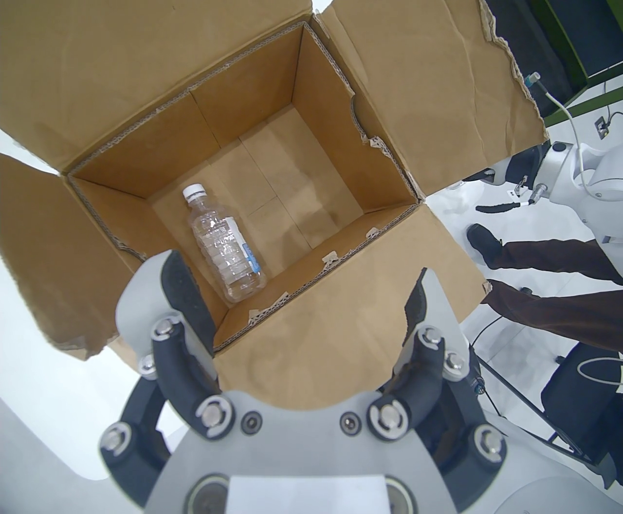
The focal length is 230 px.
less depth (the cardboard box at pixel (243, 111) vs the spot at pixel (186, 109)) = the spot at pixel (186, 109)
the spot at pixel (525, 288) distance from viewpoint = 1.20 m
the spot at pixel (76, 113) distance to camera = 0.19 m
